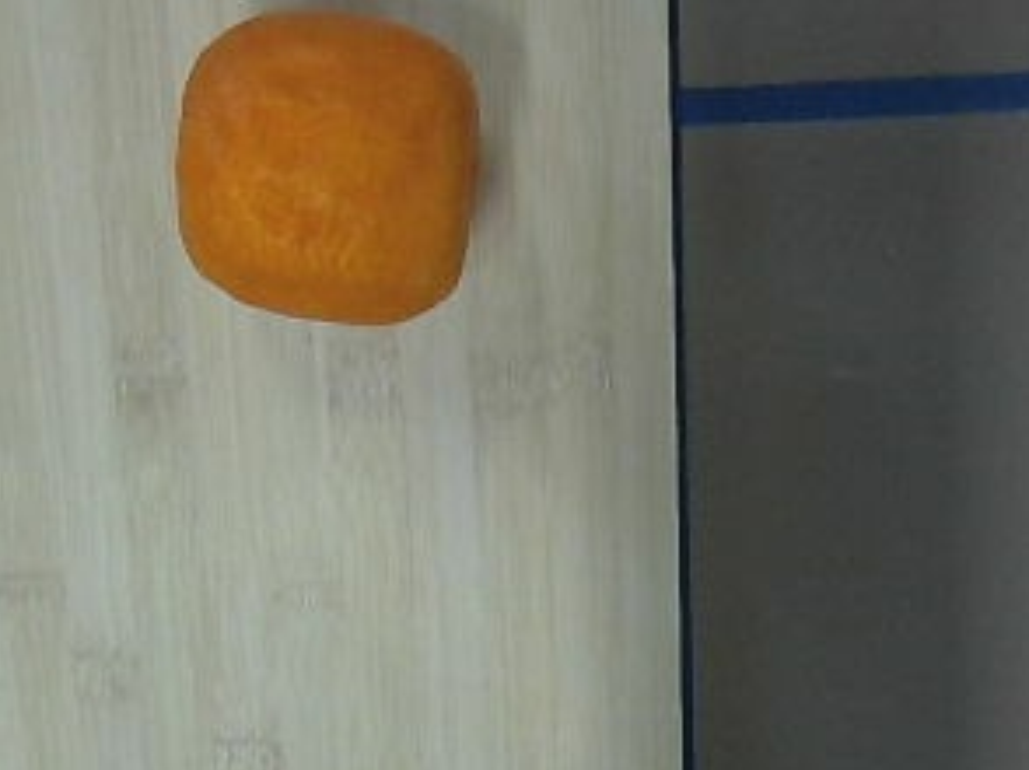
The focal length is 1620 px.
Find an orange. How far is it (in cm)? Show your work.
Position in the image: (323, 162)
Edges: (307, 315), (345, 16)
Apparent size = √((345 - 307)² + (315 - 16)²) = 301 px
True size ≈ 6.8 cm
Depth = focal length × true size / apparent size = 1620 × 6.8 / 301 = 36.6 cm
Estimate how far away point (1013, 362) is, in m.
0.451
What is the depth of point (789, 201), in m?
0.440
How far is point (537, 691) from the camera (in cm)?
46.4
